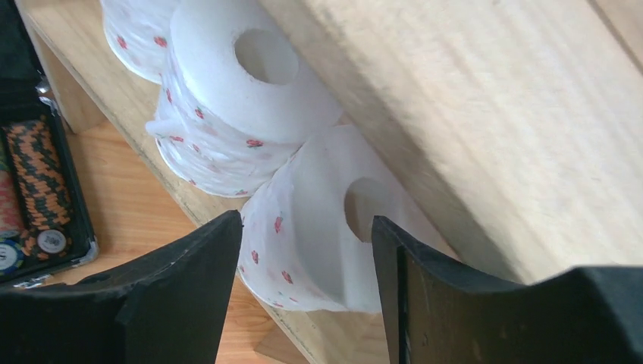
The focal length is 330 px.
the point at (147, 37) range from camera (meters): 0.225
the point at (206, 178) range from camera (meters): 0.235
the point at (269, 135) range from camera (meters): 0.172
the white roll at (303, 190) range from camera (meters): 0.171
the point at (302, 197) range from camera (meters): 0.170
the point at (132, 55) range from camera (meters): 0.247
